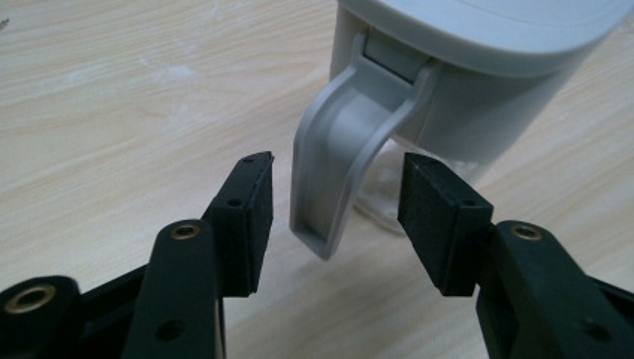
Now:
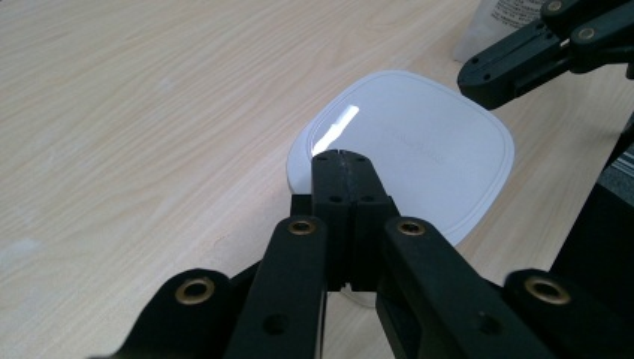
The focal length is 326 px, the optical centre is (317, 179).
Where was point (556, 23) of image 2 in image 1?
moved
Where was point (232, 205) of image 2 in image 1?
hidden
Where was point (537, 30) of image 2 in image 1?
moved
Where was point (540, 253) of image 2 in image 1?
out of view
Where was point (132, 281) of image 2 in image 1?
[277, 127]
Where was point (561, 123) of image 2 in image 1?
out of view
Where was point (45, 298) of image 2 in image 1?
[193, 118]
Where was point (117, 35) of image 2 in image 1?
out of view
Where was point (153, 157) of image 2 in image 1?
[311, 30]
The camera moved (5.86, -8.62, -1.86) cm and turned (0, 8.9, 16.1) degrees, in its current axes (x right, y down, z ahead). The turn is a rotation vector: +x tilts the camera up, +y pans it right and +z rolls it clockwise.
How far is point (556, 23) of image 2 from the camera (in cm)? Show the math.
In image 1: it moved, so can't triangulate
Estimated depth: about 14.7 cm
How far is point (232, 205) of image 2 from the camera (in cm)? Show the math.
In image 1: hidden, so can't triangulate
Estimated depth: about 24.1 cm
